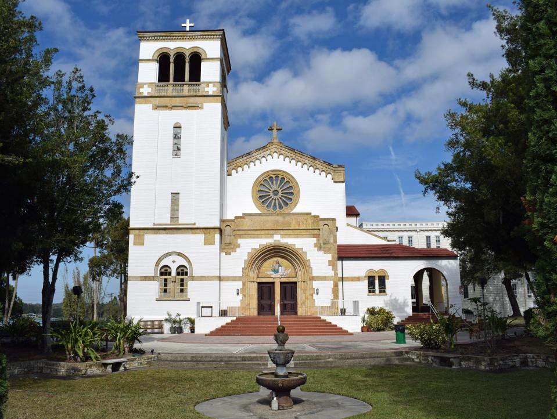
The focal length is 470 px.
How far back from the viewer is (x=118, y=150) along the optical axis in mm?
20438

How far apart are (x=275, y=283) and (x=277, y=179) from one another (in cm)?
762

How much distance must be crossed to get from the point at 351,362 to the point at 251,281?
14.3 meters

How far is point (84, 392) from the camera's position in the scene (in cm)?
1159

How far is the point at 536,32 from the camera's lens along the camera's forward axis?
287 inches

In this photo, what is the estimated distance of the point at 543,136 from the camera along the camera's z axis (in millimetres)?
7020

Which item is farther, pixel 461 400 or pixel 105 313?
pixel 105 313

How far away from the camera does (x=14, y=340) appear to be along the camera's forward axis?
1995 cm

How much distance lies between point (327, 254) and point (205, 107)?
12579 mm

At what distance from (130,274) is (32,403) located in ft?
60.9

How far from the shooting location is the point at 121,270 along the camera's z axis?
4162cm

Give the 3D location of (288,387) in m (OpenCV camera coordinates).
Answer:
(0.22, 3.74, 9.77)

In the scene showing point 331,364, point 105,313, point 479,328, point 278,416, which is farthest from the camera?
point 105,313

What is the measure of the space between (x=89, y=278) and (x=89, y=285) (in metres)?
0.98

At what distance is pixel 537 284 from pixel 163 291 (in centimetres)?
2472

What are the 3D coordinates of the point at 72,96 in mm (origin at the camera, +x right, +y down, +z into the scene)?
(-8462, -4660, 19094)

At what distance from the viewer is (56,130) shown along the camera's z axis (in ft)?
60.4

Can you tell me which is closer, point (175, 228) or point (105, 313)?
point (175, 228)

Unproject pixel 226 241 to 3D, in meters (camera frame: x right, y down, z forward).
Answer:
(-3.33, 2.04, 29.94)

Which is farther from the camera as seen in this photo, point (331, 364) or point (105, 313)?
point (105, 313)

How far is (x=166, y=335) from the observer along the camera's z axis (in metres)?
26.5

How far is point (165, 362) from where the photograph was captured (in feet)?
52.7

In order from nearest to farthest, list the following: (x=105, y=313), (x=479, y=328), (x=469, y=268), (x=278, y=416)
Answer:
(x=278, y=416)
(x=479, y=328)
(x=469, y=268)
(x=105, y=313)
